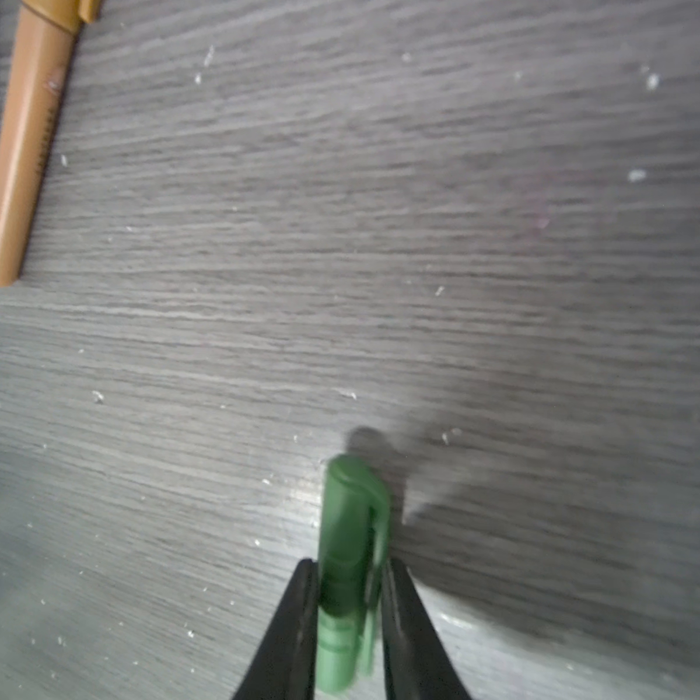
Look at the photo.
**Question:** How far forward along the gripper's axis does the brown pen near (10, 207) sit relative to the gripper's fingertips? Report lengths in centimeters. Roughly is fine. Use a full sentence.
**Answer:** The remaining forward travel before the fingers are even with the brown pen near (10, 207) is 7 cm.

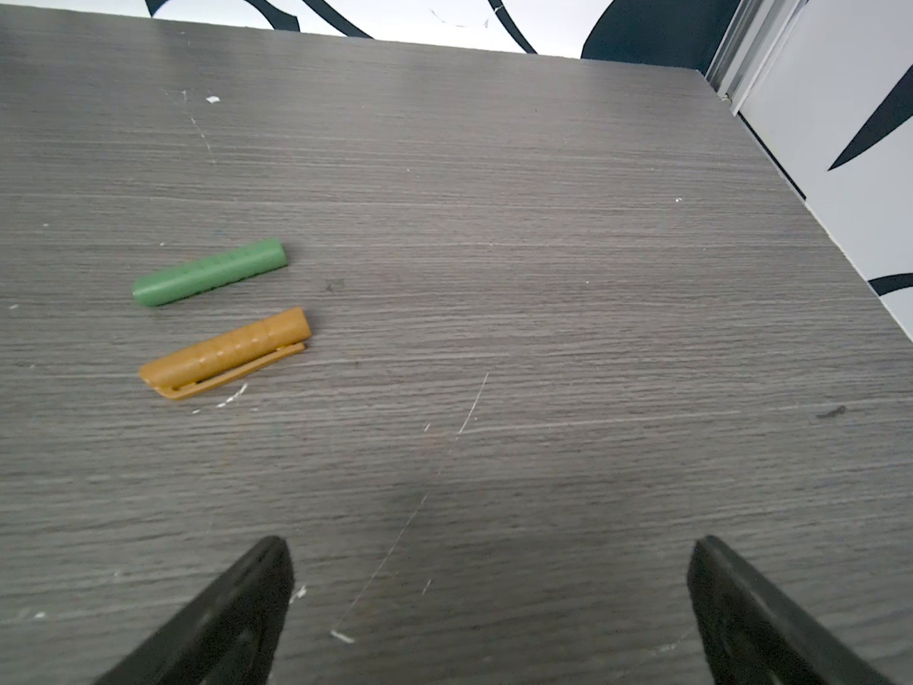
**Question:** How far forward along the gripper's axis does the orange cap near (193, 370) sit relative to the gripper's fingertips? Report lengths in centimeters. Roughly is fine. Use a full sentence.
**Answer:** The remaining forward travel before the fingers are even with the orange cap near (193, 370) is 7 cm.

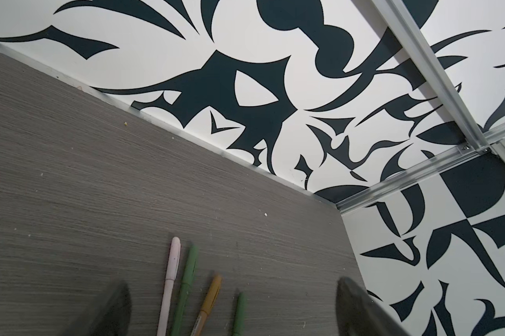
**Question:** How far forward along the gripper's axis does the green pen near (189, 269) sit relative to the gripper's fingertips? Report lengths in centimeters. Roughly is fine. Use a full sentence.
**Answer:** The remaining forward travel before the fingers are even with the green pen near (189, 269) is 22 cm.

